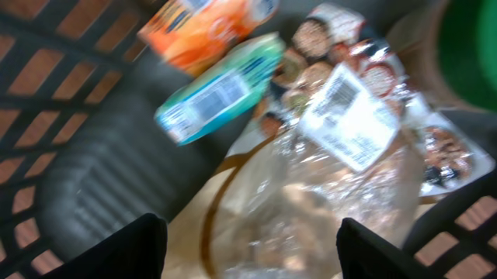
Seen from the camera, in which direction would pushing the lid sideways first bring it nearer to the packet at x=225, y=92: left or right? left
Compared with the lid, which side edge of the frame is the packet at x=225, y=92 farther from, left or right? right
